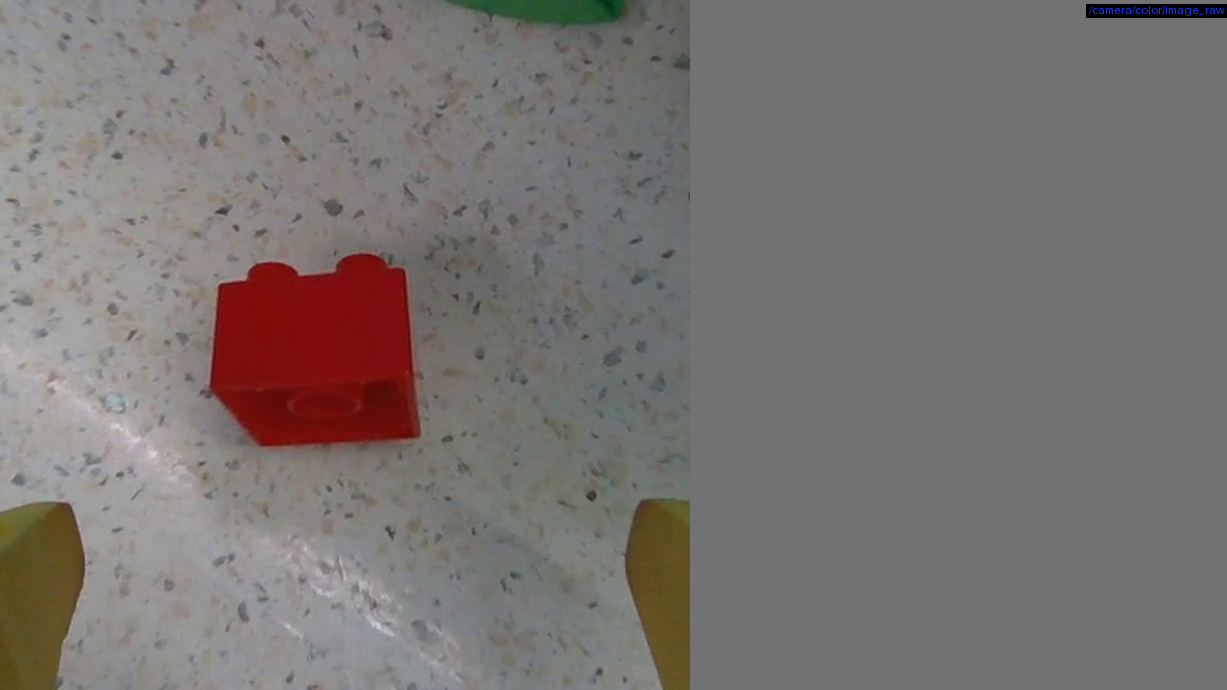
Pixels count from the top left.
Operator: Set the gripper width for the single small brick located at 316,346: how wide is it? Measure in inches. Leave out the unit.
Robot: 1.2
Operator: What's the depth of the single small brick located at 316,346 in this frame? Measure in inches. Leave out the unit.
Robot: 4.0
